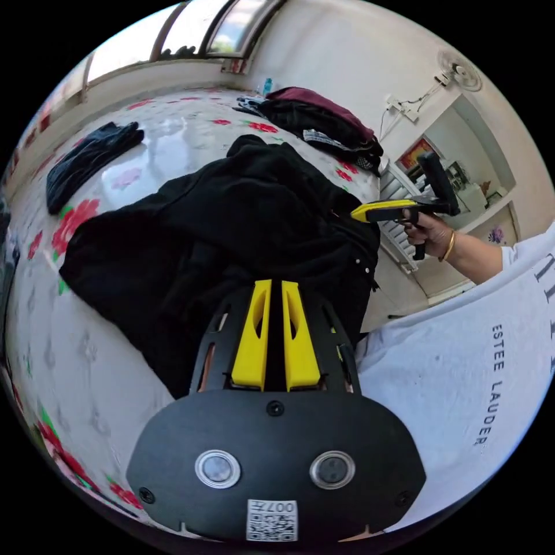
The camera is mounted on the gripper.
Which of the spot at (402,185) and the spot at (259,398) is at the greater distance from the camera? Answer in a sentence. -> Of the spot at (402,185) and the spot at (259,398), the camera is farther from the spot at (402,185).
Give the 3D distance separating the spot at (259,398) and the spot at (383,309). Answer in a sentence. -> Taking depth into account, the spot at (259,398) and the spot at (383,309) are 188.4 cm apart.
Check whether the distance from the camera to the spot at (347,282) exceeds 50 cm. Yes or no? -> No.
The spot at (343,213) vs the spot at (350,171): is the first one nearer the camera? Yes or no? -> Yes.
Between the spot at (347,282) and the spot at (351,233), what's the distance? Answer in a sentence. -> In the real scene, the spot at (347,282) and the spot at (351,233) are separated by 12.0 cm, point to point.
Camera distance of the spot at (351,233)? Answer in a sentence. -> The depth at the spot at (351,233) is 32.5 cm.
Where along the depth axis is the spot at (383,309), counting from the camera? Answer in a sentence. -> From the viewpoint of this photo, the spot at (383,309) is 154.0 cm away.
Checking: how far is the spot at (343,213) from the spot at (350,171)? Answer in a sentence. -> A straight line from the spot at (343,213) to the spot at (350,171) would be 44.2 cm long.
